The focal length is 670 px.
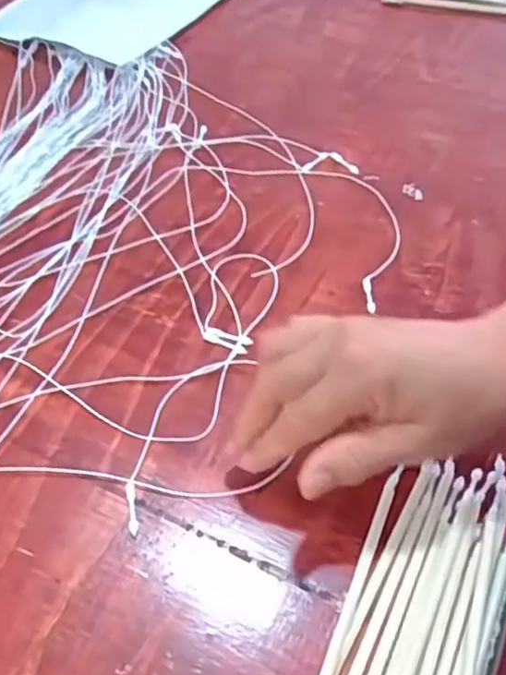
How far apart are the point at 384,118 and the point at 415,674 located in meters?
0.464

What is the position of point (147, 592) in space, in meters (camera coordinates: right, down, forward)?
(-0.054, 0.130, 0.333)

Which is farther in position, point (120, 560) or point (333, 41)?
point (333, 41)

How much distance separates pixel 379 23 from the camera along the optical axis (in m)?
0.735

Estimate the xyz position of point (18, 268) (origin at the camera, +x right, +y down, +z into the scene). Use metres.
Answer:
(-0.170, -0.050, 0.475)

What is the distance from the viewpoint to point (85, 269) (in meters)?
0.480

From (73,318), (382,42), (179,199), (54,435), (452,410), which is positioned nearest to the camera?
(452,410)

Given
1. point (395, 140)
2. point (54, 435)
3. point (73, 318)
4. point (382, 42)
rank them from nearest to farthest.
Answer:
1. point (54, 435)
2. point (73, 318)
3. point (395, 140)
4. point (382, 42)

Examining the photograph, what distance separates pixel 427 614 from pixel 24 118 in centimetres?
50.8

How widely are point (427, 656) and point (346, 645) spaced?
0.038 meters

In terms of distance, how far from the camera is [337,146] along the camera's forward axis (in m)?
0.585

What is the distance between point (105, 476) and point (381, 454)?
0.505 feet

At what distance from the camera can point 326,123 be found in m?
0.607

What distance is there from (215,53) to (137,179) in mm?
215

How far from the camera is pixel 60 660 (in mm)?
309

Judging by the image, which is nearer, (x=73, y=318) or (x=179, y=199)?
(x=73, y=318)

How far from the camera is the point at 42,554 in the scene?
1.121ft

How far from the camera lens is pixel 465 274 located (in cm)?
49.4

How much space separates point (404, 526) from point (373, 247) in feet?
0.713

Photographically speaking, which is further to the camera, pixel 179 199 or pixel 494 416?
pixel 179 199

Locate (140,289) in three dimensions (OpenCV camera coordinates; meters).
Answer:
(-0.080, -0.033, 0.469)

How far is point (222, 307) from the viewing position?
18.09 inches

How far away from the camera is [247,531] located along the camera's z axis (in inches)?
14.20
